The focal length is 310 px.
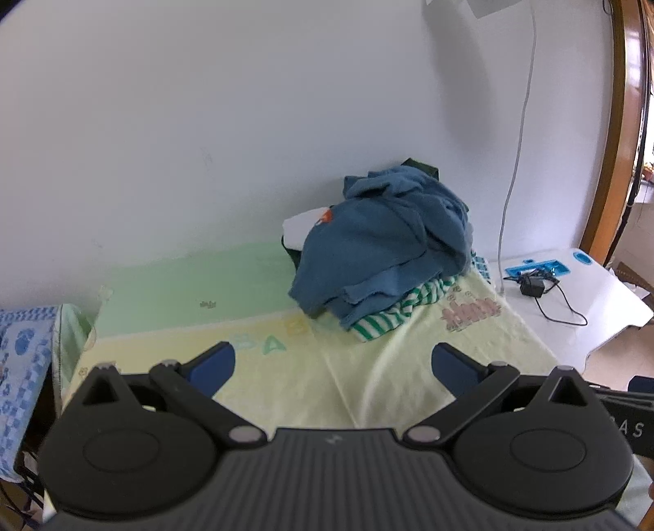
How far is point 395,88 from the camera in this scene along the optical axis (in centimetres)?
55.5

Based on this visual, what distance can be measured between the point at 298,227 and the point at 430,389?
0.342 metres

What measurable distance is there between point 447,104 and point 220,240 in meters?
0.604

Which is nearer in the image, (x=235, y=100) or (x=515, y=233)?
(x=235, y=100)

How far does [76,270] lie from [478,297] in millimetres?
899

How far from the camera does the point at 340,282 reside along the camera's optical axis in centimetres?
44.9

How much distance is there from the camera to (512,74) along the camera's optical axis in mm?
582

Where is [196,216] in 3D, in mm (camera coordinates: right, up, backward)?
(-293, 113, -588)

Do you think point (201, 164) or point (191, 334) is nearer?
point (191, 334)

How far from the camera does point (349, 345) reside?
1.435ft

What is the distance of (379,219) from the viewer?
486mm

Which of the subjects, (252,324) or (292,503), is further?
(252,324)

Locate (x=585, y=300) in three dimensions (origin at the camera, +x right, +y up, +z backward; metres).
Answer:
(0.771, -0.093, -0.702)

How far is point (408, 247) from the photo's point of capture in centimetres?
49.1

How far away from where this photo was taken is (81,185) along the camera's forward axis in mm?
456

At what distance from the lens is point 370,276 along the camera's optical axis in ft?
1.478

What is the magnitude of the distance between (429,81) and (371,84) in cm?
14.2

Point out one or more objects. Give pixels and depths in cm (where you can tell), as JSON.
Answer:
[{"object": "white desk", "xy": [605, 302]}, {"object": "green-and-white striped garment", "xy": [393, 315], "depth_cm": 44.6}, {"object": "crumpled blue garment", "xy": [384, 245], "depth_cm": 48.2}, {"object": "blue patterned cloth", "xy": [21, 368]}]
